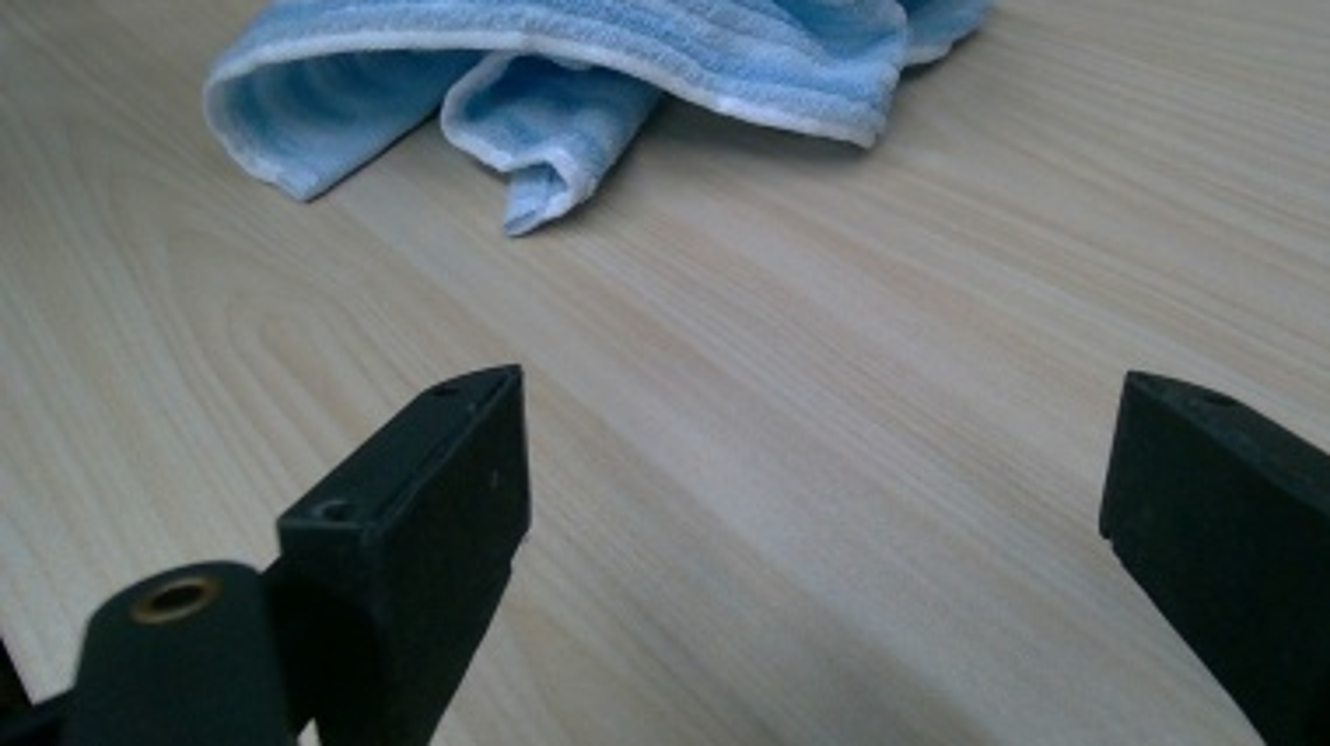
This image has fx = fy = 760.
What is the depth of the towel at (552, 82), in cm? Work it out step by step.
Real span ≈ 18.8 cm
Edges: (208, 82), (897, 82)
Span in pixels = 897 − 208 = 689 px
Depth = focal length × real span ÷ span in pixels = 760 × 18.8 ÷ 689 = 20.7 cm
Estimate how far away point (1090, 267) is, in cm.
19.0
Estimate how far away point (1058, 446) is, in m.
0.158
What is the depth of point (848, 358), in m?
0.176
